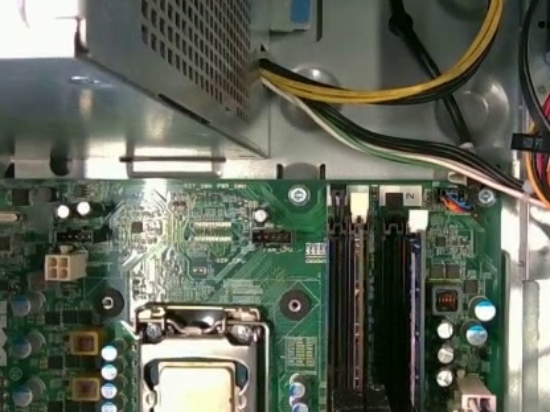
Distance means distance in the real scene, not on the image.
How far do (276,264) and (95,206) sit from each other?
75mm

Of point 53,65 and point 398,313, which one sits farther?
point 398,313

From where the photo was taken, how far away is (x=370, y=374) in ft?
0.638

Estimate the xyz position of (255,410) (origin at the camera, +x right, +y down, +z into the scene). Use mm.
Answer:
(-7, 79, 203)

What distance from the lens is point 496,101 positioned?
0.674 ft

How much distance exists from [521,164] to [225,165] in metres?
0.119

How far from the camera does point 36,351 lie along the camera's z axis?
8.63 inches

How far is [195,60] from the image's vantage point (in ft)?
0.382

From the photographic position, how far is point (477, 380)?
0.610ft

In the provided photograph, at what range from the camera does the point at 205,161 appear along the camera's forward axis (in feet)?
0.711

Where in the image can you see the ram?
[358,307]

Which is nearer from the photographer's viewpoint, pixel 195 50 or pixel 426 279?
pixel 195 50

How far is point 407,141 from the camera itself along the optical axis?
20.0 centimetres

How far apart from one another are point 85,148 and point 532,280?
0.580ft

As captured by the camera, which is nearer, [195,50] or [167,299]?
[195,50]

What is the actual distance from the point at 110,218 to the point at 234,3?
0.341 feet

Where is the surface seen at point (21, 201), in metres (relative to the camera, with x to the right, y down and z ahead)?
(-0.101, -0.002, 0.221)

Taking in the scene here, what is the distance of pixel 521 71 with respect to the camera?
0.137 metres
